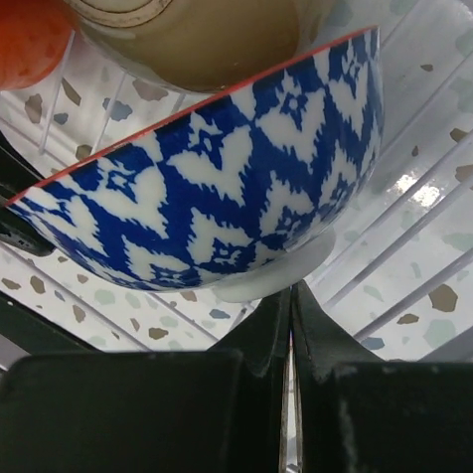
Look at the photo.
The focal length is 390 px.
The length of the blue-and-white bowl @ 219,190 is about 8.7 cm.
